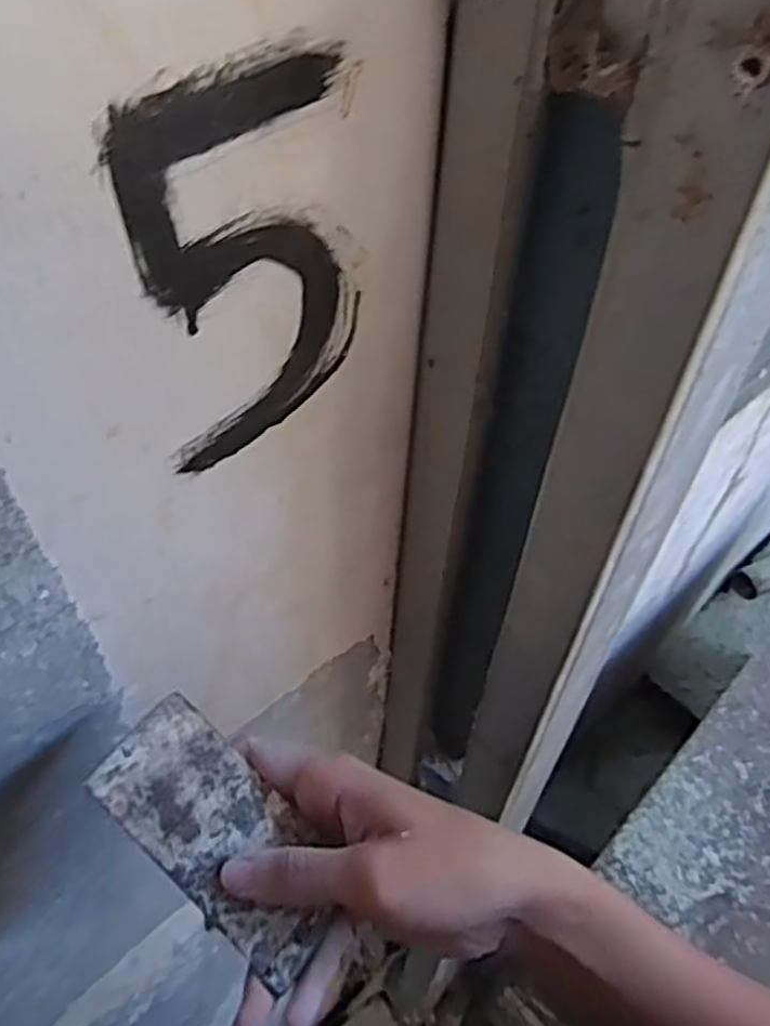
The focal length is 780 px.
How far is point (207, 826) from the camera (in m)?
0.30
